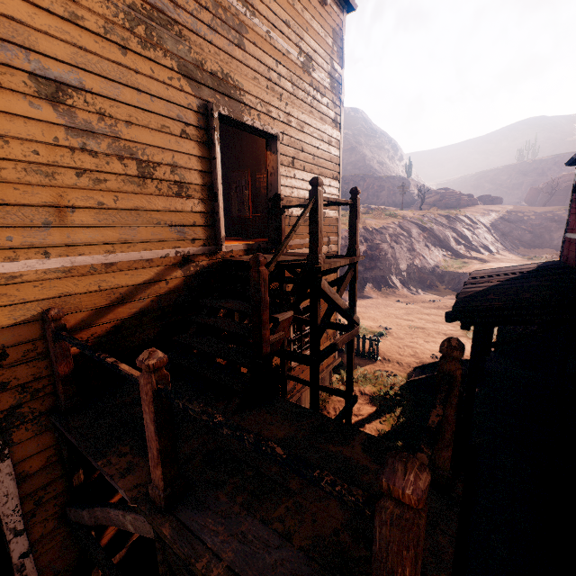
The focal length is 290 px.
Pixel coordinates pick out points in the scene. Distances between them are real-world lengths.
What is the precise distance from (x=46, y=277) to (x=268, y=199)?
166 inches

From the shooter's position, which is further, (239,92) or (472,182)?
(472,182)

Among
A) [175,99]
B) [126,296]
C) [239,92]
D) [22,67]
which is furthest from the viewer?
[239,92]

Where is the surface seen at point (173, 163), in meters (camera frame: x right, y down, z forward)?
(-1.67, -1.82, 4.20)

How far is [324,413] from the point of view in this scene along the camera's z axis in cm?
845

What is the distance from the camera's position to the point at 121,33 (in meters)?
3.49

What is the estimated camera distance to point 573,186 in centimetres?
848

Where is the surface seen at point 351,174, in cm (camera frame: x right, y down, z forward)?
(1287, -2309, 5841)

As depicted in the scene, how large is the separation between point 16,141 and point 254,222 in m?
7.97

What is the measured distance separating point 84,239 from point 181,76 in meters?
2.76

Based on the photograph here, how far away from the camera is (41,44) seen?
292 centimetres

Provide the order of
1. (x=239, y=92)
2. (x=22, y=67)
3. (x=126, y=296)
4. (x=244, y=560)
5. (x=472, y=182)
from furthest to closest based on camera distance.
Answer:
(x=472, y=182), (x=239, y=92), (x=126, y=296), (x=22, y=67), (x=244, y=560)

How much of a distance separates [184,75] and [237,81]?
1.12 meters

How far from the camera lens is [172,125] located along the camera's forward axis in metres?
4.14

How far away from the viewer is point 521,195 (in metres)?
62.2

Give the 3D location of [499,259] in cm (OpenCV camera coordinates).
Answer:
(1962, -262, 2666)

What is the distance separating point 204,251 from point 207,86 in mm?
2579

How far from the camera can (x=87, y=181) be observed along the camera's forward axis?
3.37 meters

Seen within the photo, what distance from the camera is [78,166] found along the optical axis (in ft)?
10.8

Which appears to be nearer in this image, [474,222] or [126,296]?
[126,296]

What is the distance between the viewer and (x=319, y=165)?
7.51 metres

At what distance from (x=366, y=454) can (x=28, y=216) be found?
4073mm

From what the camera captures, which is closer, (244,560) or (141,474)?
(244,560)
